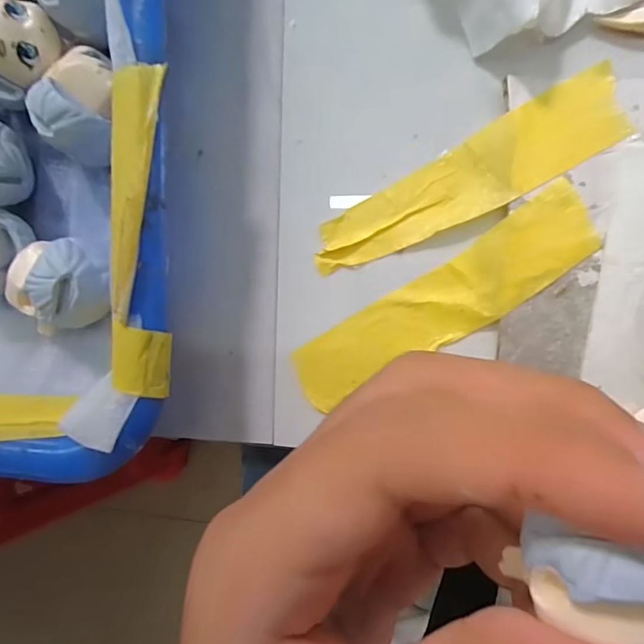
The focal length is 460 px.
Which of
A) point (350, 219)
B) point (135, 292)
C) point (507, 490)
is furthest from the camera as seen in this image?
point (350, 219)

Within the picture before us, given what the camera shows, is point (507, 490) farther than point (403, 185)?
No

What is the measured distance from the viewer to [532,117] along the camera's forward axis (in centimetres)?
11.4

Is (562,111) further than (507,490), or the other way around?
(562,111)

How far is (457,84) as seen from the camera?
0.122 meters

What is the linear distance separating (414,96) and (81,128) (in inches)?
3.37

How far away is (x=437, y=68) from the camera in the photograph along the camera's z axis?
0.123 metres

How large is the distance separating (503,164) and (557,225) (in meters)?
0.021

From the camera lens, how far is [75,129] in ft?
0.368

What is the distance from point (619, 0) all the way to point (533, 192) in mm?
49

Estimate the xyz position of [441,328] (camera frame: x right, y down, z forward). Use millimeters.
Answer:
(32, 2, 123)

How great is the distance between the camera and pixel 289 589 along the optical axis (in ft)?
0.244

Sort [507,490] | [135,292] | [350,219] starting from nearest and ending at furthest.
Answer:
[507,490] < [135,292] < [350,219]

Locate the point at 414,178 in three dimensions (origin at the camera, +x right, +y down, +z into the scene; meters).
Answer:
(0.025, -0.039, 0.123)

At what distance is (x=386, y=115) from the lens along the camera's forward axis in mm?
126

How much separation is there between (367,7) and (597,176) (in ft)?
0.250

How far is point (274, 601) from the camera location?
0.246 ft

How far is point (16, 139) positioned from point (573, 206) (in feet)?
0.488

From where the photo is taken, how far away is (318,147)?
0.128 m

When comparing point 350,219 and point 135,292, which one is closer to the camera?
point 135,292

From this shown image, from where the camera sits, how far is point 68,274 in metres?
0.113

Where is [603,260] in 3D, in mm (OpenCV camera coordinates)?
(69, -15, 112)

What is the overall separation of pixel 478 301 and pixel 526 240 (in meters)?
0.019
